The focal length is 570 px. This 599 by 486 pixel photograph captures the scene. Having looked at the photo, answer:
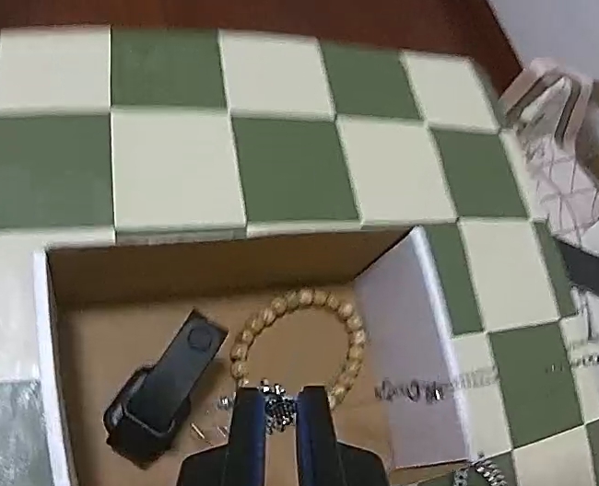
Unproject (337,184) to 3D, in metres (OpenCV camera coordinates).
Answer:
(0.024, -0.036, 0.347)

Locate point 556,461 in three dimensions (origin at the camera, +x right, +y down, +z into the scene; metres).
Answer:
(0.169, 0.141, 0.323)

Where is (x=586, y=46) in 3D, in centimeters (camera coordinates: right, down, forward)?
(53.9, -36.8, 91.7)

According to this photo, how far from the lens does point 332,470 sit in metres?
0.085

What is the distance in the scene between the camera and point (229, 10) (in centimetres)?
97.3

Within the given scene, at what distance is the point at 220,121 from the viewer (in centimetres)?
33.6

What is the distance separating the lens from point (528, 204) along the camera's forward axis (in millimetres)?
405

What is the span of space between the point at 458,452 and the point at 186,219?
7.21 inches

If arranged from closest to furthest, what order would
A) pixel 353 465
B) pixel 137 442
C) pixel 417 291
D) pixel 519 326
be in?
pixel 353 465, pixel 137 442, pixel 417 291, pixel 519 326

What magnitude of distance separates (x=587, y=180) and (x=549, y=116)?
0.524ft

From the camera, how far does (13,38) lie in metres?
0.309

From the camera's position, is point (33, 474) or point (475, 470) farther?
point (475, 470)

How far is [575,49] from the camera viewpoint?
0.944 meters

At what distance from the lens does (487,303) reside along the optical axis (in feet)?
1.154

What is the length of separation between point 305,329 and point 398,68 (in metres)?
0.224

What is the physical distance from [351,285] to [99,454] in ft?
0.537

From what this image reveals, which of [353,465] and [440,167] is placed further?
[440,167]

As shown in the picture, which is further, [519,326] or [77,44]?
[519,326]

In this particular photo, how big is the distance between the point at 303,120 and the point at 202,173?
0.081 m

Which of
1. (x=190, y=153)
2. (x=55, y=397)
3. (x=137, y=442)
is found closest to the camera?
(x=55, y=397)

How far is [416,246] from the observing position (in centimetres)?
26.4

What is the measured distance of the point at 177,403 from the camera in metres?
0.215

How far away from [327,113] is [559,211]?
1.790 ft
